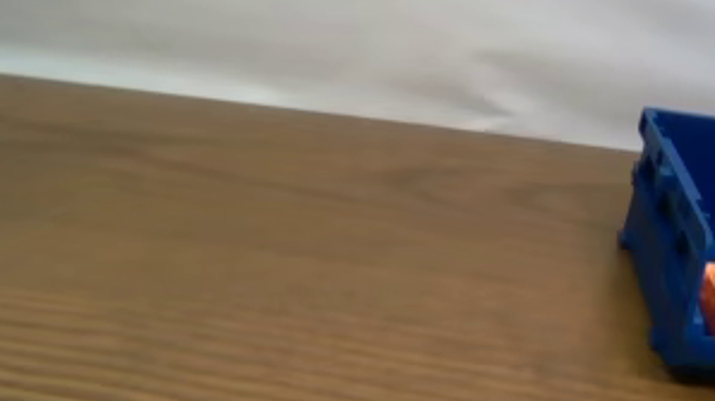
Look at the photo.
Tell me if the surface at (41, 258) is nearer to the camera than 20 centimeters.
no
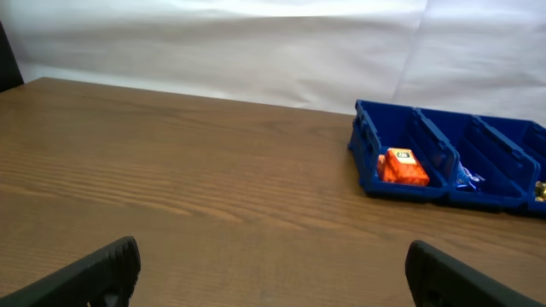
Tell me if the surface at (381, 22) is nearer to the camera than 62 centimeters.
yes
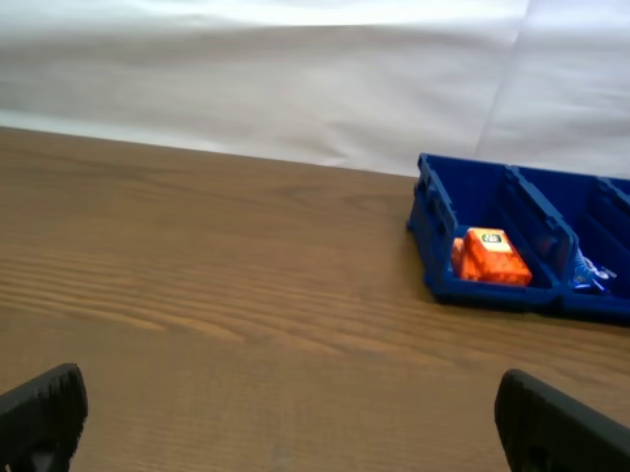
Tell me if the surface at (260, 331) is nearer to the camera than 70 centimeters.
yes
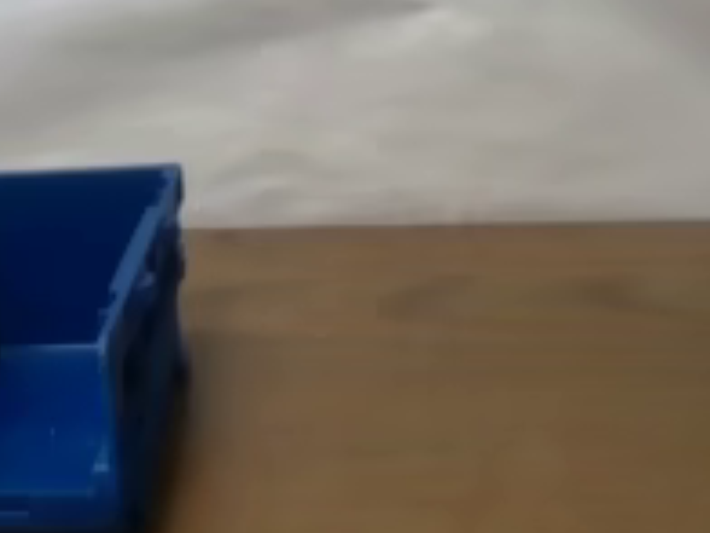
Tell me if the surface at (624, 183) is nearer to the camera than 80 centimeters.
yes
